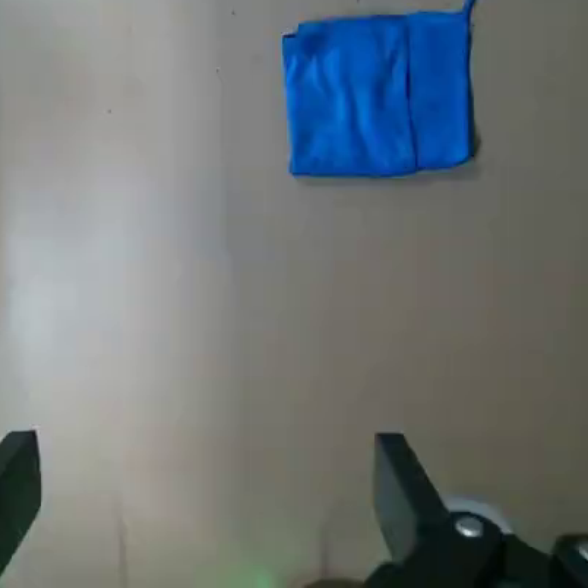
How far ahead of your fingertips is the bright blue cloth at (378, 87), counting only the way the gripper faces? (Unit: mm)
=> Still 395mm.
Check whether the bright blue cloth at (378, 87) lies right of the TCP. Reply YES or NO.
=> YES
